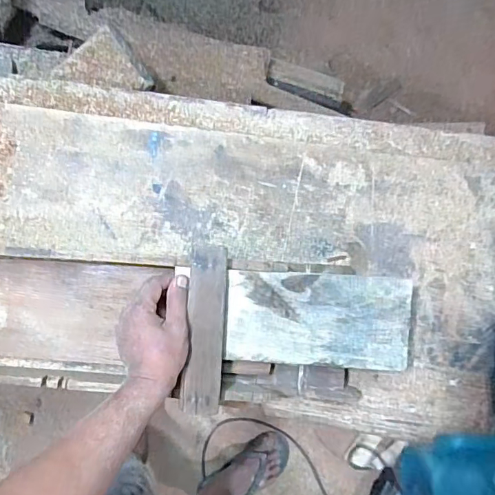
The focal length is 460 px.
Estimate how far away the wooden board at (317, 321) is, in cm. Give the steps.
Edges: (227, 315), (411, 326)
True span ≈ 21.0 cm
Span in the image = √((411 − 227)² + (326 − 315)²) = 184 px
Distance from the camera = focal length × true span ÷ span in the image = 460 × 21.0 ÷ 184 = 52.5 cm
